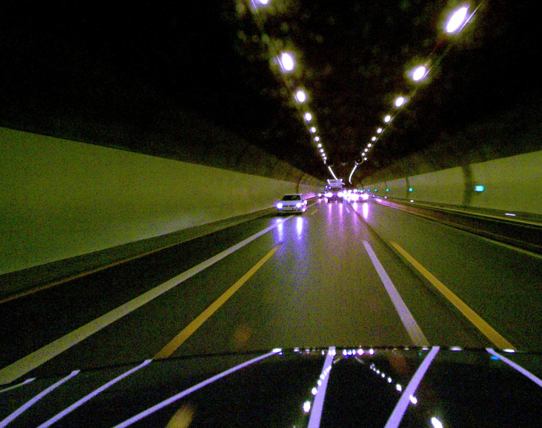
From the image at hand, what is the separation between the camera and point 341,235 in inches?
435

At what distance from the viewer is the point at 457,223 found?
33.6 feet

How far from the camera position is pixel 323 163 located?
5964cm

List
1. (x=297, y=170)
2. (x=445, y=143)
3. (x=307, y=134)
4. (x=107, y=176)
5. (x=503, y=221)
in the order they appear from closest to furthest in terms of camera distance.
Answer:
(x=107, y=176), (x=503, y=221), (x=445, y=143), (x=307, y=134), (x=297, y=170)

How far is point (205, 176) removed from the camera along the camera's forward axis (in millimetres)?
17022

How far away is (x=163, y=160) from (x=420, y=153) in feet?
80.4

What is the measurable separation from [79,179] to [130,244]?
2638 mm

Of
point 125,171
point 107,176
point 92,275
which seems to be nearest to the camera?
point 92,275

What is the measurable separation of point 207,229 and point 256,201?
480 inches

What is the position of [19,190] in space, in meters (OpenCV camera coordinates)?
(-5.33, -0.57, 8.02)

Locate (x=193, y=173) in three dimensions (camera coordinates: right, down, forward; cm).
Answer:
(-345, -198, 1558)

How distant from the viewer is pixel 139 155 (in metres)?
11.5

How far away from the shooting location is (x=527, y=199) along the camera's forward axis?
525 inches

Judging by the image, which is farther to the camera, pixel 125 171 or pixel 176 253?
pixel 125 171

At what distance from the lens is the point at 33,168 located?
27.0ft

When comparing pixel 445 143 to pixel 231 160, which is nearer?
pixel 231 160

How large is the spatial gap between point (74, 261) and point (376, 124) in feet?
82.4

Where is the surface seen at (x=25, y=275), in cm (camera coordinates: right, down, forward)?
(-508, 127, 794)

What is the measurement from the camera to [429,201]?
2878cm

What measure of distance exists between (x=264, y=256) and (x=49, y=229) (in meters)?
5.16

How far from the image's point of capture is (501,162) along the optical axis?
50.4 ft

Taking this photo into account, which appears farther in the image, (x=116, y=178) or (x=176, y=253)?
(x=116, y=178)

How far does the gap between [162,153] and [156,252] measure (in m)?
4.43
